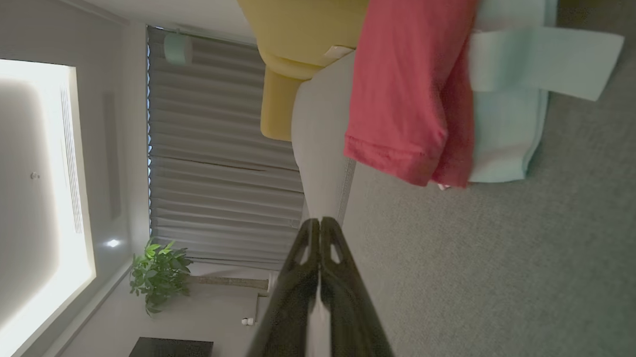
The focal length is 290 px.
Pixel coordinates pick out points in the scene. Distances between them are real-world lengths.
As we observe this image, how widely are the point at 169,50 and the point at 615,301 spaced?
3.577 metres

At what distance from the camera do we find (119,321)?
293.9cm

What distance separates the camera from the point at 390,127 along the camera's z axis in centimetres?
18.9

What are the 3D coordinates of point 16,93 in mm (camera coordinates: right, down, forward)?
(-2278, -650, 2127)

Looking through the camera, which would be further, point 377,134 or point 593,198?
point 377,134

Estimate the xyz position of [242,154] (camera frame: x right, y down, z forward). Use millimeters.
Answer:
(-1003, -313, 3904)

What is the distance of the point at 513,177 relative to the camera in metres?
0.144

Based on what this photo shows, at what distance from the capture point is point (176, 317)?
310.4 cm

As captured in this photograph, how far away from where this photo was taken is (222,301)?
346.0 cm

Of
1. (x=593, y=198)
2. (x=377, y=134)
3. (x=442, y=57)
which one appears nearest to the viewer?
(x=593, y=198)

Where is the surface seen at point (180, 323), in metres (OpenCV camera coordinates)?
(-1.517, 1.602, 3.035)

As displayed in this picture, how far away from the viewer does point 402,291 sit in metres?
0.228

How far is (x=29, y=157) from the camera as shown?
2.345 metres

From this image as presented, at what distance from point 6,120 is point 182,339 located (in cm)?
243.4

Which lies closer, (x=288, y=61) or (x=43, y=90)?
(x=288, y=61)

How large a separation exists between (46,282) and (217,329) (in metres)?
1.728

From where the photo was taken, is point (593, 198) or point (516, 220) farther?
point (516, 220)

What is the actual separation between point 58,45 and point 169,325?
2.852 metres

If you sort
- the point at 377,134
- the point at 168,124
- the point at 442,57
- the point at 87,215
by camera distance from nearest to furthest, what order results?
the point at 442,57
the point at 377,134
the point at 87,215
the point at 168,124

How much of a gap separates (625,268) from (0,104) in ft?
10.249

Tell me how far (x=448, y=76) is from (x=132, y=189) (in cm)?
448.6

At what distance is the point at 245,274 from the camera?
13.327ft

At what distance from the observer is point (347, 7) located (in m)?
0.564
